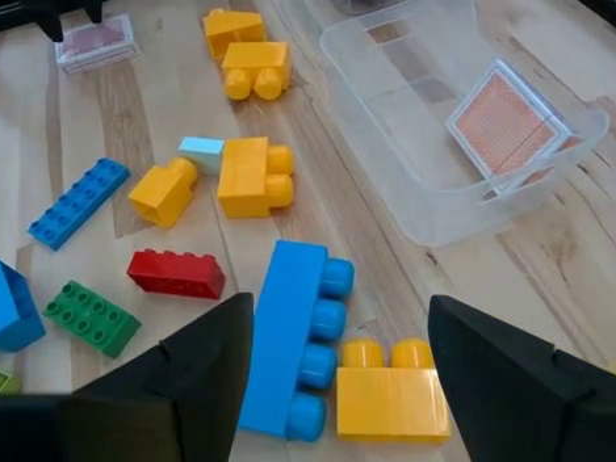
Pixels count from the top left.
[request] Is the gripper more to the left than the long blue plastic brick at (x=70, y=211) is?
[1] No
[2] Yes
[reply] 1
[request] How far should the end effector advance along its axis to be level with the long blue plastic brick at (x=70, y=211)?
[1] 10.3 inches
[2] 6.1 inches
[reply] 1
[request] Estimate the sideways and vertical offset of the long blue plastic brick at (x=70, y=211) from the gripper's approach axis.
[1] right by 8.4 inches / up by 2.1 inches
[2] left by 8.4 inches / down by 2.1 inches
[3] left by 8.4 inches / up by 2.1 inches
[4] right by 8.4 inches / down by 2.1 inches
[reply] 2
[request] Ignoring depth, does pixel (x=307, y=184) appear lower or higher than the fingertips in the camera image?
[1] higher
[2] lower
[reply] 1
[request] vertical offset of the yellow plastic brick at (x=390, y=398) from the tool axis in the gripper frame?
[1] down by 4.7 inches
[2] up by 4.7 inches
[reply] 1
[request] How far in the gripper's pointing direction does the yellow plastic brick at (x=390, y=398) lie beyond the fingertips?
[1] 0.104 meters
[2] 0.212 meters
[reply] 1
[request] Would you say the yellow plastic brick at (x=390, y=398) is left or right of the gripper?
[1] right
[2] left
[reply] 1
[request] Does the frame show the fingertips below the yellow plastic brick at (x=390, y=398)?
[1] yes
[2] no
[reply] 2
